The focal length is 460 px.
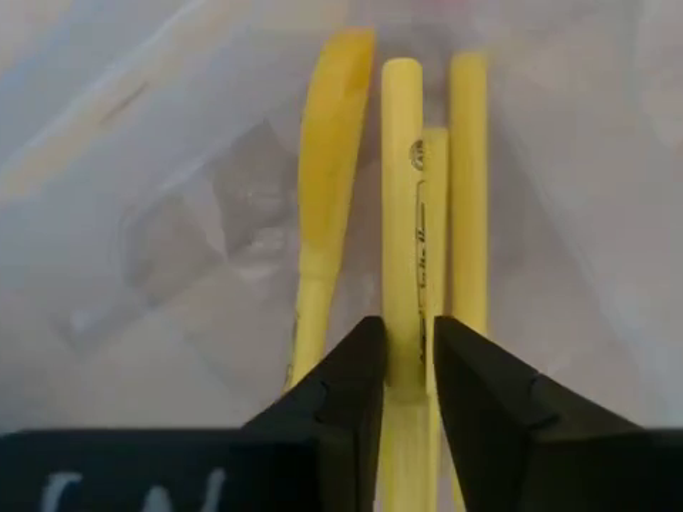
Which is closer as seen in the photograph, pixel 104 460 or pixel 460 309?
pixel 104 460

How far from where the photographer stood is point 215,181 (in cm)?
13.7

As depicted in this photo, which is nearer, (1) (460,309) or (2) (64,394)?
(1) (460,309)

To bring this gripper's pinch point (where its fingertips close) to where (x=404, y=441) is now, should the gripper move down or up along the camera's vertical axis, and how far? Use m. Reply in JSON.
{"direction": "down", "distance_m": 0.023}

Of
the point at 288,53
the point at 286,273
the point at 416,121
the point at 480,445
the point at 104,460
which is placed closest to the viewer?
the point at 104,460

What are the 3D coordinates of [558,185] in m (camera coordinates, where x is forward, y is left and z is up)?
(0.131, -0.064, 0.021)

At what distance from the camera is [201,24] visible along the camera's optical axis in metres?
0.124

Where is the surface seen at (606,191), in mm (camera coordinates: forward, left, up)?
(131, -78, 19)

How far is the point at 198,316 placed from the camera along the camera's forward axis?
15.2 centimetres

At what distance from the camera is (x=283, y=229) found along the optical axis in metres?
0.141

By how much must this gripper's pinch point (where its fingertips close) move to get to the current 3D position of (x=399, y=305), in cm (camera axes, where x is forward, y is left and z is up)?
(-0.6, 0.4, 0.9)

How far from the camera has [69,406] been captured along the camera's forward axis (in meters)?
0.166

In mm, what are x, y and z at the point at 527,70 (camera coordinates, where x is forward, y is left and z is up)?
(121, -50, 50)

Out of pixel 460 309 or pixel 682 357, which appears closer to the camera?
pixel 460 309

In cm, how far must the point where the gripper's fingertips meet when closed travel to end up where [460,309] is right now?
2.5

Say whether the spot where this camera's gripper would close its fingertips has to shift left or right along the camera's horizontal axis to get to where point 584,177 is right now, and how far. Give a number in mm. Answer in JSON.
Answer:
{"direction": "right", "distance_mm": 54}

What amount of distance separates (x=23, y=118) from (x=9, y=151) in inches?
0.43

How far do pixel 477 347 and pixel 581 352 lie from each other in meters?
0.087

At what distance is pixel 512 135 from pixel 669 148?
46mm

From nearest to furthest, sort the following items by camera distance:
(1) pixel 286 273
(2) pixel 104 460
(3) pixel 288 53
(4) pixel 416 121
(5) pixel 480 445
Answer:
(2) pixel 104 460 → (5) pixel 480 445 → (4) pixel 416 121 → (3) pixel 288 53 → (1) pixel 286 273

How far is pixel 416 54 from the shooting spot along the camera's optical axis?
0.122 meters

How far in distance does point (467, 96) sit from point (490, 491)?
0.300ft

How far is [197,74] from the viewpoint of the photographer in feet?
0.419

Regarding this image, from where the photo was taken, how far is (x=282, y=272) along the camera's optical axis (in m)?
0.145

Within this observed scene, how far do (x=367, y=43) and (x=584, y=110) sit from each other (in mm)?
63

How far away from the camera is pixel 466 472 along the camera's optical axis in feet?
0.265

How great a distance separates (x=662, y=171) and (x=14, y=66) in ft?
0.603
